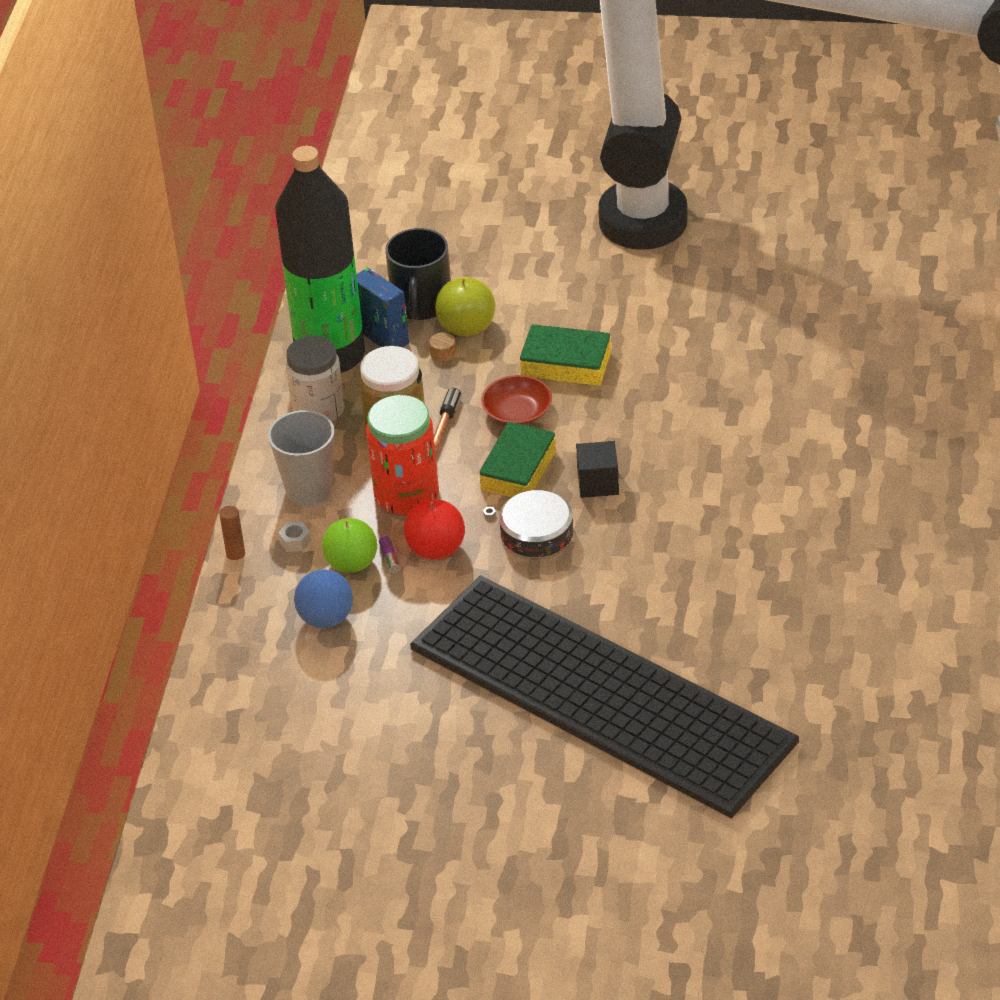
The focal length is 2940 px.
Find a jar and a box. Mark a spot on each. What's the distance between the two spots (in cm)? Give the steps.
Jar: pixel (402, 453), depth ≈ 339.4 cm
Box: pixel (382, 310), depth ≈ 363.6 cm
Offset in the image plane ≈ 18.4 cm
Depth offset = 363.6 - 339.4 = 24.2 cm
Straight-line distance = sqrt(offset in the image plane^2 + depth offset^2) = sqrt(18.4^2 + 24.2^2) = 30.4 cm
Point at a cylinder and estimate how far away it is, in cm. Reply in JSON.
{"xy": [232, 532], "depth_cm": 339.9}
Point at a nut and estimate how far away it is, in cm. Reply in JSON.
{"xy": [294, 531], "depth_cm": 345.0}
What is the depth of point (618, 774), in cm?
316.4
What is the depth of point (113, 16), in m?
4.21
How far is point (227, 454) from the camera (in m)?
4.73
